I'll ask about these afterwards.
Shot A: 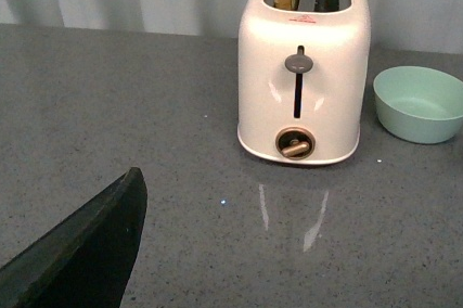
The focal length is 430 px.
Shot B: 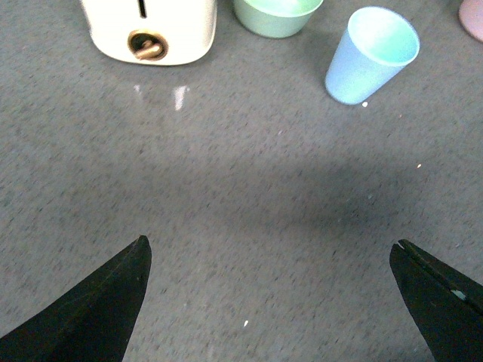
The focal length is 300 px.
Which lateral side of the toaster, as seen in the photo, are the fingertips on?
Right
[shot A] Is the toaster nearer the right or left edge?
Right
